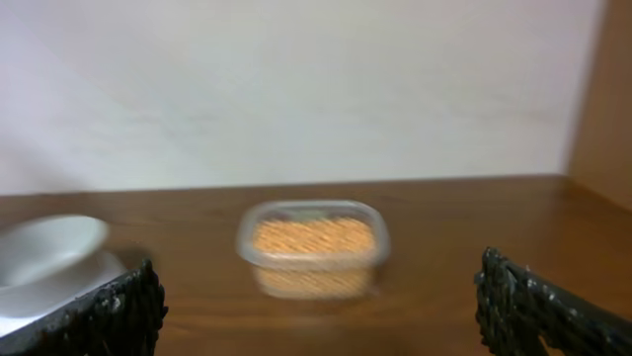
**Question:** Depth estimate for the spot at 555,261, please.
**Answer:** 399 millimeters

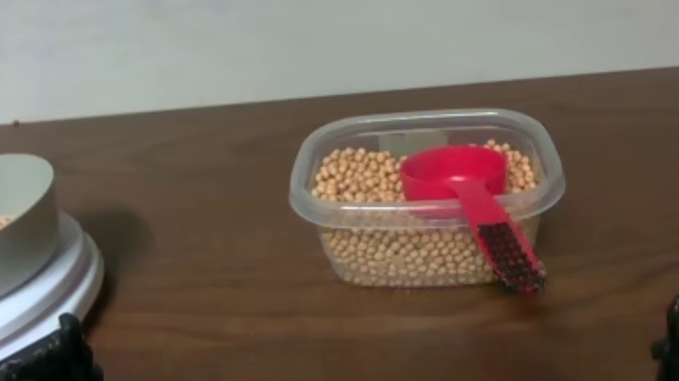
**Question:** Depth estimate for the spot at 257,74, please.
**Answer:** 620 millimeters

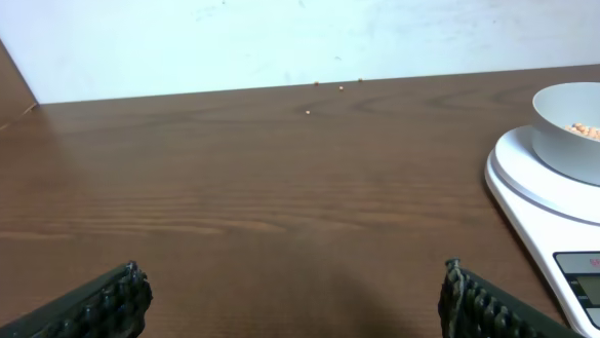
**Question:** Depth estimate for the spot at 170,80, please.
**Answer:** 601 millimeters

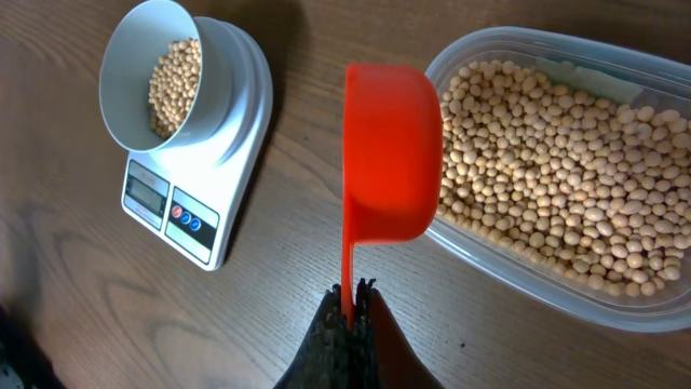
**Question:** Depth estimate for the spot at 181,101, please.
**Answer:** 296 millimeters

